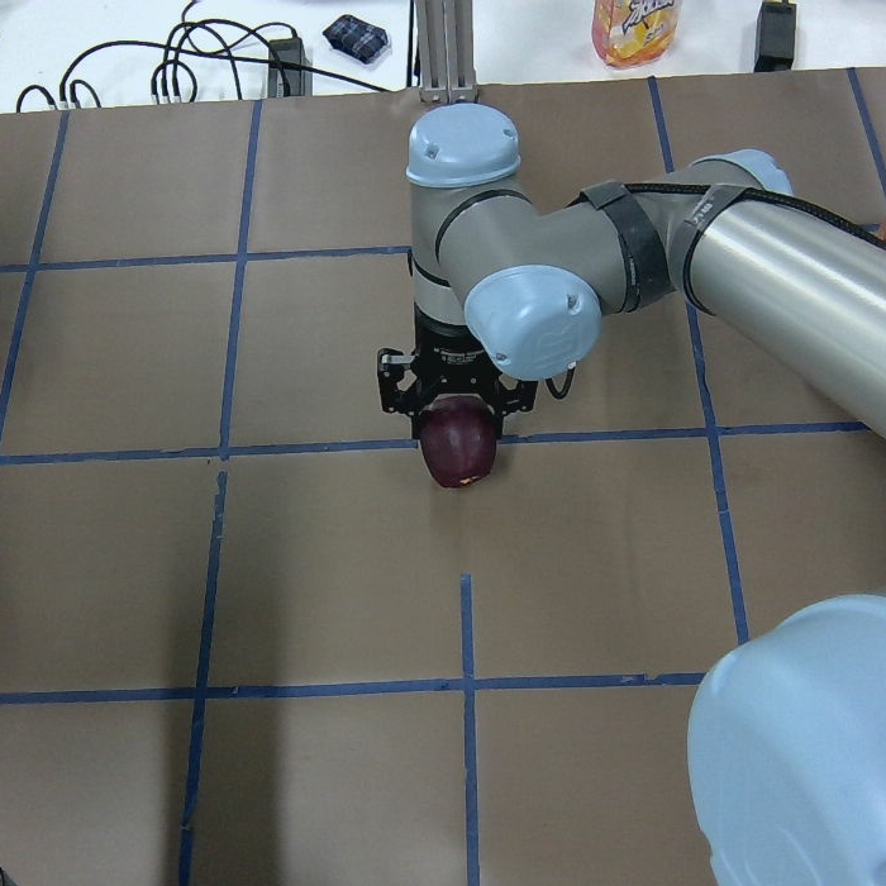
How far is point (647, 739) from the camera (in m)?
0.761
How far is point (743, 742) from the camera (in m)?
0.255
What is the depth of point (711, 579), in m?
0.815
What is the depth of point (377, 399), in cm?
91.0
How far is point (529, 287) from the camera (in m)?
0.527
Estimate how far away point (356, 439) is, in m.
0.897
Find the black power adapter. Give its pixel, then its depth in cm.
(776, 20), 117.7 cm
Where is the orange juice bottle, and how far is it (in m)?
(624, 32), 1.153 m
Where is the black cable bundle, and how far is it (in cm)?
(190, 33), 120.1 cm
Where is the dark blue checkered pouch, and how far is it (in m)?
(349, 36), 1.218 m
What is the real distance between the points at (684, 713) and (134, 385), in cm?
63.7
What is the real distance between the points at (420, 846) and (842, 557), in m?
0.457
